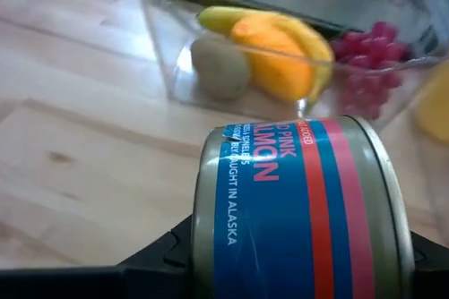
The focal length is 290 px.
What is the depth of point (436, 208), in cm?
25.8
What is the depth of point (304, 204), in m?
0.069
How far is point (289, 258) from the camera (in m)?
0.064
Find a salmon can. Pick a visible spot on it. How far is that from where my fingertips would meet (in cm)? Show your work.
Where the fingertips would meet: pixel (284, 207), depth ≈ 10.9 cm
Salmon can: pixel (302, 225), depth ≈ 6.7 cm
Ahead = object depth - fingertip depth = 6.7 - 10.9 = -4.2 cm
Right of the fingertips ≈ 0.0 cm
Down from the fingertips ≈ -0.3 cm
Straight-line distance = sqrt(ahead^2 + right^2 + down^2) = sqrt((-4.2)^2 + 0.0^2 + (-0.3)^2) = 4.2 cm
